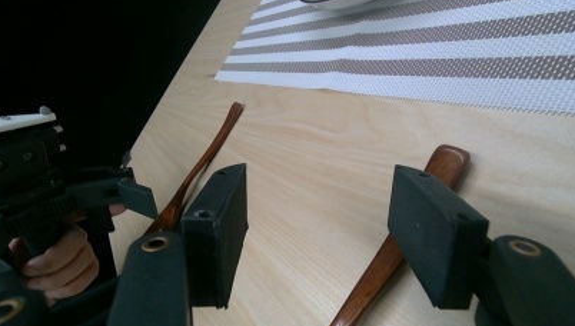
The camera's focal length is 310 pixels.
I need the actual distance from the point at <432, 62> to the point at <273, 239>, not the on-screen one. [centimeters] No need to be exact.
14
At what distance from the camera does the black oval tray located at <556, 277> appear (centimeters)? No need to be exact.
no black oval tray in this image
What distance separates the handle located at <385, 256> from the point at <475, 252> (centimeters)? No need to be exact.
7
